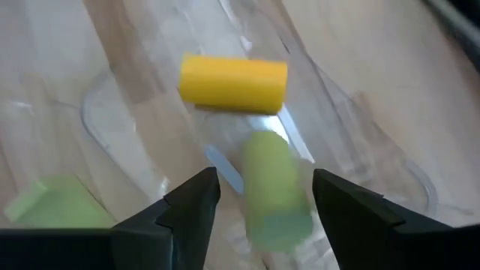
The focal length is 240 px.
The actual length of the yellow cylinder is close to 63 millimeters.
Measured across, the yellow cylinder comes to 33 millimeters.
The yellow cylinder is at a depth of 144 millimeters.
